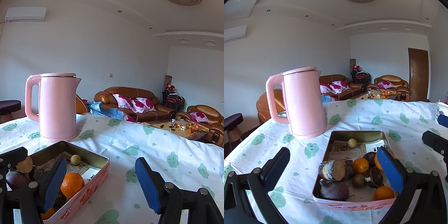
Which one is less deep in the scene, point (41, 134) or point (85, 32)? point (41, 134)
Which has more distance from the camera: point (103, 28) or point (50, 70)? point (103, 28)
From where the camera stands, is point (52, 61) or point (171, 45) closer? point (52, 61)
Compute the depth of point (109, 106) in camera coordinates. 2.41 m
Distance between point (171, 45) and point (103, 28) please 2.92 m
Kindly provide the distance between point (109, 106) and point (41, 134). 2.03 m
